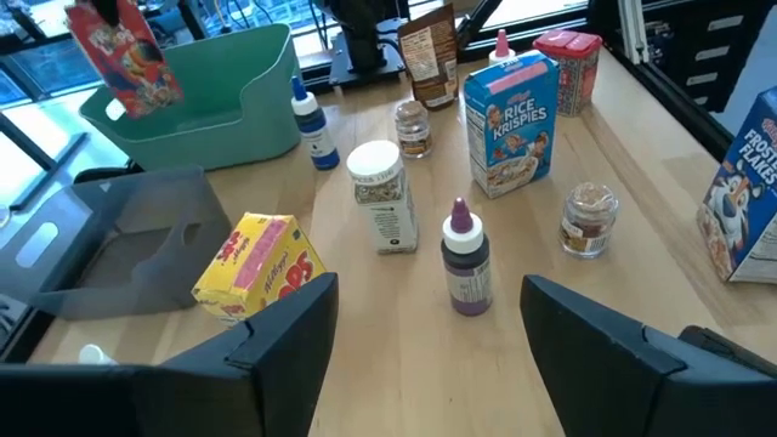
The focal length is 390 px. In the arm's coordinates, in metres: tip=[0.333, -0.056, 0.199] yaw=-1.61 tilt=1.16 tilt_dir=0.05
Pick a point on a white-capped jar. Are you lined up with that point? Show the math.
White-capped jar: pixel (376, 169)
Where the gripper would land if lowered straight down: below the image
Error right in the image ≈ -0.042 m
Error up in the image ≈ 0.195 m
Image right, in the arm's axes = (cos(yaw), sin(yaw)) = (cos(-1.61), sin(-1.61)) = (-0.039, -0.999)
Image up, in the arm's axes = (-sin(yaw), cos(yaw)) = (0.999, -0.039)
Move = error right * image right + error up * image up = -0.042 * (-0.039, -0.999) + 0.195 * (0.999, -0.039) = (0.196, 0.034) m
Target = tip + move = (0.333, -0.056) + (0.196, 0.034) = (0.529, -0.022) m
Distance to move = sqrt(0.196^2 + 0.034^2) = 0.199 m
Lined up (within 0.02 m)? 0.199 >= 0.02, so no
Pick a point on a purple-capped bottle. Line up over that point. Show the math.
Purple-capped bottle: pixel (465, 240)
Where the gripper would land if lowered straight down: below the image
Error right in the image ≈ 0.019 m
Error up in the image ≈ 0.119 m
Image right, in the arm's axes = (cos(yaw), sin(yaw)) = (cos(-1.61), sin(-1.61)) = (-0.039, -0.999)
Image up, in the arm's axes = (-sin(yaw), cos(yaw)) = (0.999, -0.039)
Move = error right * image right + error up * image up = 0.019 * (-0.039, -0.999) + 0.119 * (0.999, -0.039) = (0.118, -0.024) m
Target = tip + move = (0.333, -0.056) + (0.118, -0.024) = (0.451, -0.080) m
Distance to move = sqrt(0.118^2 + (-0.024)^2) = 0.120 m
Lined up before the move (within 0.02 m)? 0.120 >= 0.02, so no
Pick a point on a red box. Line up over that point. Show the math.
Red box: pixel (571, 46)
Where the gripper would land if lowered straight down: below the image
Error right in the image ≈ 0.171 m
Error up in the image ≈ 0.385 m
Image right, in the arm's axes = (cos(yaw), sin(yaw)) = (cos(-1.61), sin(-1.61)) = (-0.039, -0.999)
Image up, in the arm's axes = (-sin(yaw), cos(yaw)) = (0.999, -0.039)
Move = error right * image right + error up * image up = 0.171 * (-0.039, -0.999) + 0.385 * (0.999, -0.039) = (0.378, -0.186) m
Target = tip + move = (0.333, -0.056) + (0.378, -0.186) = (0.711, -0.242) m
Distance to move = sqrt(0.378^2 + (-0.186)^2) = 0.421 m
Lined up before the move (within 0.02 m)? 0.421 >= 0.02, so no
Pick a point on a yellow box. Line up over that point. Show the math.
Yellow box: pixel (265, 261)
Where the gripper would land if lowered straight down: below the image
Error right in the image ≈ -0.112 m
Error up in the image ≈ 0.102 m
Image right, in the arm's axes = (cos(yaw), sin(yaw)) = (cos(-1.61), sin(-1.61)) = (-0.039, -0.999)
Image up, in the arm's axes = (-sin(yaw), cos(yaw)) = (0.999, -0.039)
Move = error right * image right + error up * image up = -0.112 * (-0.039, -0.999) + 0.102 * (0.999, -0.039) = (0.106, 0.108) m
Target = tip + move = (0.333, -0.056) + (0.106, 0.108) = (0.439, 0.052) m
Distance to move = sqrt(0.106^2 + 0.108^2) = 0.151 m
Lined up before the move (within 0.02 m)? 0.151 >= 0.02, so no
